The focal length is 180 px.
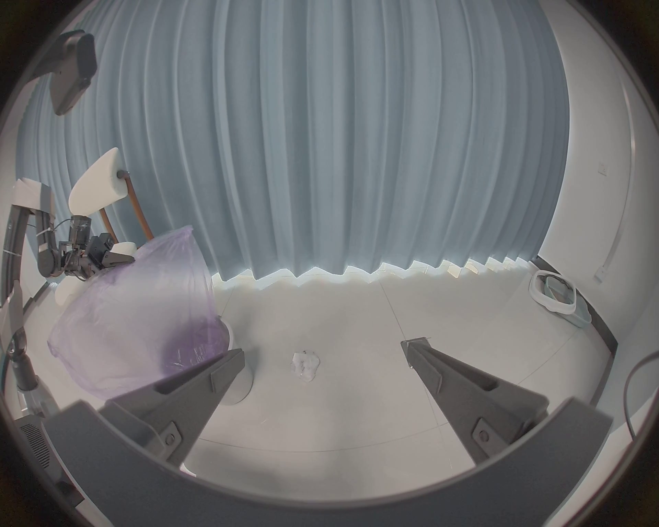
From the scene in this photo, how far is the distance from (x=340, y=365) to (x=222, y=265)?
0.75 metres

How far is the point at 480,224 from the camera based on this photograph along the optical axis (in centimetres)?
79.1

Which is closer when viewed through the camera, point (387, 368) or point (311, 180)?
point (387, 368)

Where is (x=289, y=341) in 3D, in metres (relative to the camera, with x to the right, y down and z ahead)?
(-0.152, 0.302, 0.648)

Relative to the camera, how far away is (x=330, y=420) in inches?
16.12

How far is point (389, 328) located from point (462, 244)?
2.221ft

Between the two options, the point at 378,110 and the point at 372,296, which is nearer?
the point at 378,110

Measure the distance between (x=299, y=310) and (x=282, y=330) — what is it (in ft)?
0.42

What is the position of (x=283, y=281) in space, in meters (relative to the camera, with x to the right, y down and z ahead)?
(-0.247, 0.099, 0.955)

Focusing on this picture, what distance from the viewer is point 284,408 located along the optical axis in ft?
1.44

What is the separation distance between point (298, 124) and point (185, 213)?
0.67 metres

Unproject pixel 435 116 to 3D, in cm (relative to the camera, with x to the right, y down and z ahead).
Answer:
(45.4, -62.3, 55.0)

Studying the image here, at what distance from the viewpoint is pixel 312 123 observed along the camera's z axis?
23.49 inches

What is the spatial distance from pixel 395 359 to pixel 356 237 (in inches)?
22.16

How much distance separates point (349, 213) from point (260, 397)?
0.79 metres

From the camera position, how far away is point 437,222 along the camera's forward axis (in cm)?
81.8

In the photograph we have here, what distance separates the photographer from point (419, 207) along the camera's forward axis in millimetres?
782

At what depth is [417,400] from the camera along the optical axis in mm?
434

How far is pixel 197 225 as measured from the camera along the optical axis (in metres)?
0.78

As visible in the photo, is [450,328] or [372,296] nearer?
[450,328]

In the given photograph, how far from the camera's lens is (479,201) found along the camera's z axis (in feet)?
2.40
